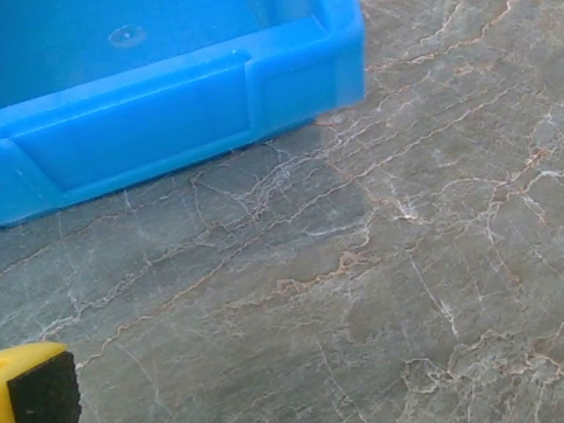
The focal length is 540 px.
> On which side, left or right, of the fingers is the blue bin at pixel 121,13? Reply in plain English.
Compared with the jaws, the blue bin at pixel 121,13 is off to the left.
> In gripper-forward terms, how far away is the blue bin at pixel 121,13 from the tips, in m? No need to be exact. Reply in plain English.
Looking down the gripper's axis, the fingertips are behind the blue bin at pixel 121,13 by 0.22m.
